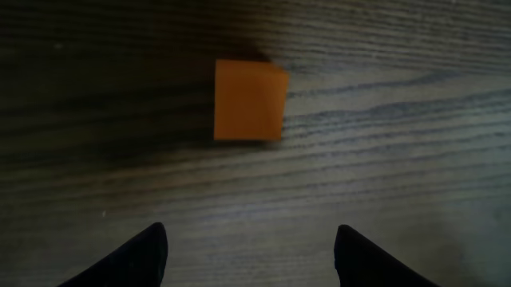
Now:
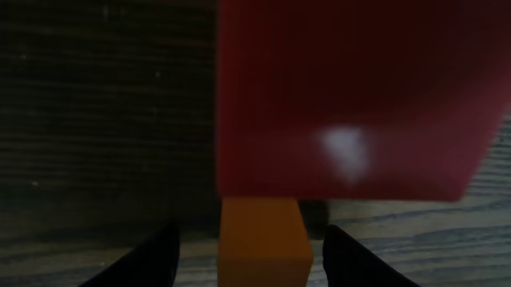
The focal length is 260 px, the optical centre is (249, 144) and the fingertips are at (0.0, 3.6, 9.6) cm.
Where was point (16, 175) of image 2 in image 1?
[42, 36]
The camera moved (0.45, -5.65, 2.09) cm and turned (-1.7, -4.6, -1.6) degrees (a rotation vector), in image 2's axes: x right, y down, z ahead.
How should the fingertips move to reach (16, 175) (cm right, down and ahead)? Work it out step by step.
Same point in image 1: (42, 36)
Lens distortion: small
With the camera's turn undone = (42, 36) rotated by (1.7, 4.6, 1.6) degrees = (75, 28)
Disparity in y = 28 − 175 = -147 px
Pixels from centre = 28 − 144 = -116 px
Depth = (focal length × move down − pixels from centre × move ahead) ÷ disparity = (260 × (-5.65) − (-116) × 2.09) ÷ (-147) = (-1469 − (-242.44)) ÷ (-147) = -1226.56 ÷ (-147) = 8.3 cm
Right of the camera = (x − centre x) × depth ÷ focal length = (16 − 249) × 8.3 ÷ 260 = -7.4 cm
Down from the camera = (y − centre y) × depth ÷ focal length = (175 − 144) × 8.3 ÷ 260 = 1.0 cm
Offset = (right, down, depth) − fingertips = (-7.4, 1.0, 8.3) − (0.0, 3.6, 9.6) = (-7.4, -2.6, -1.3) cm
Would the fingertips close on that exact spot? no
